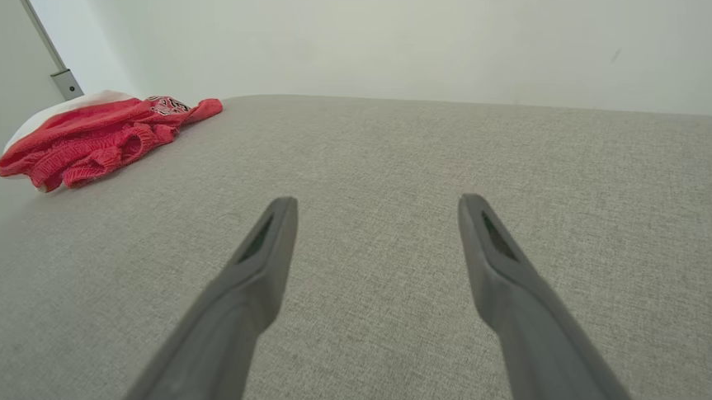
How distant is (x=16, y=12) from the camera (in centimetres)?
95.4

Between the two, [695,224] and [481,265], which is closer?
[481,265]

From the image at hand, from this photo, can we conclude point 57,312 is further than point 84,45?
No

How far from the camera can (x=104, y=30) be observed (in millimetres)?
1042

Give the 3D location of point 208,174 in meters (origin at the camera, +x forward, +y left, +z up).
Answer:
(0.373, 0.130, 0.023)

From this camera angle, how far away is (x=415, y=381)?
6.57 inches

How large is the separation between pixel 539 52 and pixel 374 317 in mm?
463

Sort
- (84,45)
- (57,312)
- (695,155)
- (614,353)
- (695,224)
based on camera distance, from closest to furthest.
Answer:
(614,353) < (695,224) < (695,155) < (57,312) < (84,45)

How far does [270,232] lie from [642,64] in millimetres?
532

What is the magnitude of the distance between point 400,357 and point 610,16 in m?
0.478

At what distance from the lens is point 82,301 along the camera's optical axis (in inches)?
10.99

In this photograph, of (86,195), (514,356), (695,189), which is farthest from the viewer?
(86,195)

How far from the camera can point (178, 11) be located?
0.856 metres

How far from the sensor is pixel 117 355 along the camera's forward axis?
231 millimetres

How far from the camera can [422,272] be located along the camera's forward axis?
211 mm

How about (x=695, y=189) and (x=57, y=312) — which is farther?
(x=57, y=312)

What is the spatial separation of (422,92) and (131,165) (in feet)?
1.344

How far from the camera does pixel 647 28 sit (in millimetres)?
429

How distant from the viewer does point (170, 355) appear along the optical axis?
6.7 cm

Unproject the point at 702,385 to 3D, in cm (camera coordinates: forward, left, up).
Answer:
(13.2, -12.4, -6.7)

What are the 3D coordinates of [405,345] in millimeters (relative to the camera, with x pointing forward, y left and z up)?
(181, -22, -65)

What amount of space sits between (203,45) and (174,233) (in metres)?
0.689

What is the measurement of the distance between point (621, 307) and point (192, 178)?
33.8 centimetres
